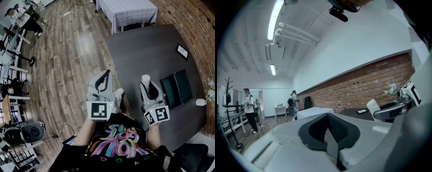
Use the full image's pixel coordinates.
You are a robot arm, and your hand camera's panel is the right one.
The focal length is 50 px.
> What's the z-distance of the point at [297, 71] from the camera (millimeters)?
It's 2602 millimeters away.
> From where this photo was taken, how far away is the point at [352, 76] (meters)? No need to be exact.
I'd say 0.82 meters.
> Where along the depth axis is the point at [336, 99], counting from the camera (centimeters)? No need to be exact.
Roughly 105 centimeters from the viewpoint.
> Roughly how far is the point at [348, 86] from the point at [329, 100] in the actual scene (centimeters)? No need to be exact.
Straight line: 53 centimeters.
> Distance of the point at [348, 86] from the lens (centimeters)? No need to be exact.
It's roughly 88 centimeters from the lens.
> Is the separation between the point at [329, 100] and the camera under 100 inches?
yes
